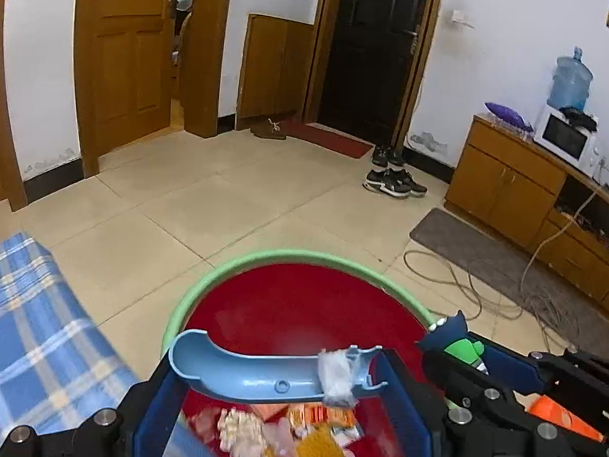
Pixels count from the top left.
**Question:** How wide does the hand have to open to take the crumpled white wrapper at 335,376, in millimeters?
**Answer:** around 12 mm

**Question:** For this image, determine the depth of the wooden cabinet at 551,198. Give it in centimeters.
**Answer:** around 116.8 cm

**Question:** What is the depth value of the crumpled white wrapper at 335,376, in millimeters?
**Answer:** around 111 mm

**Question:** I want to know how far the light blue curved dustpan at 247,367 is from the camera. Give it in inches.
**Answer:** around 4.4 in

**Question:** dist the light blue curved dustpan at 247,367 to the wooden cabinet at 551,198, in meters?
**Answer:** around 1.750 m

